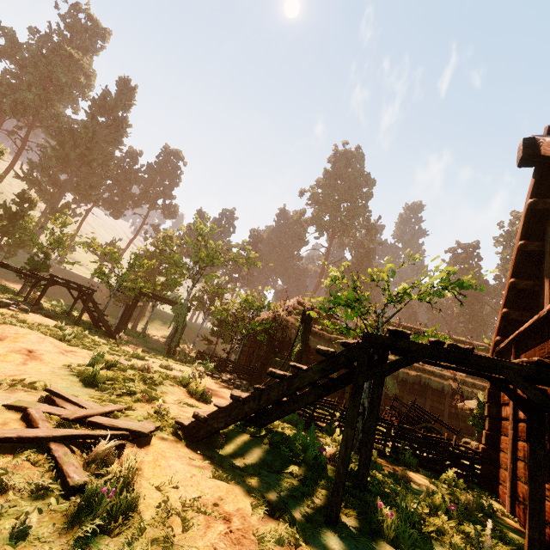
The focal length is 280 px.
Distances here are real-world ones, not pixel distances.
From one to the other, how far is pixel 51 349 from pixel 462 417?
72.5 feet

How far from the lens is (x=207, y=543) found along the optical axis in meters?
2.22

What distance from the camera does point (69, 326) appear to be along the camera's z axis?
43.4 ft

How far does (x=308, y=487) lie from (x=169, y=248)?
27.6 metres

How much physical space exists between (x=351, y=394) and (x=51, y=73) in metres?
54.6

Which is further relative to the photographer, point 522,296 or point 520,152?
point 522,296

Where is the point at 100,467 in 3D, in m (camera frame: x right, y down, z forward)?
(-1.65, 1.83, 2.60)

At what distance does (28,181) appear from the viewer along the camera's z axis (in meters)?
37.7

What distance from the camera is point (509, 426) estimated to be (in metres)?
6.22

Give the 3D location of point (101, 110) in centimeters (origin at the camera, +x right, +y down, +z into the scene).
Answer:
(-2765, -2628, 4391)

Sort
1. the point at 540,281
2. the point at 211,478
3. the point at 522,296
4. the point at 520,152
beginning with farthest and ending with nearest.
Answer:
the point at 522,296
the point at 540,281
the point at 520,152
the point at 211,478

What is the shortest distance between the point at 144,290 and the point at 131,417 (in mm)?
15884

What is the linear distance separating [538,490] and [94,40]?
234ft

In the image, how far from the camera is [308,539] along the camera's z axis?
2.59 meters

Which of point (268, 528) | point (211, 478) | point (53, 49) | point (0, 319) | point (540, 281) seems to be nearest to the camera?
point (268, 528)

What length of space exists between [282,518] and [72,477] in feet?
6.62

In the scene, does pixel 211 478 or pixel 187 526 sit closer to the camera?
pixel 187 526

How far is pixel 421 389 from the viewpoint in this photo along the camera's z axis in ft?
60.8

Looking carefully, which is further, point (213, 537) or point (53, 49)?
point (53, 49)

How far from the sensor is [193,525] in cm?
233

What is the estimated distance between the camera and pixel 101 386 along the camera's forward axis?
18.5 feet

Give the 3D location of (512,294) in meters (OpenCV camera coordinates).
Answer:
(6.32, 0.51, 7.32)

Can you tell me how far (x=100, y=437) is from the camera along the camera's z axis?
289cm
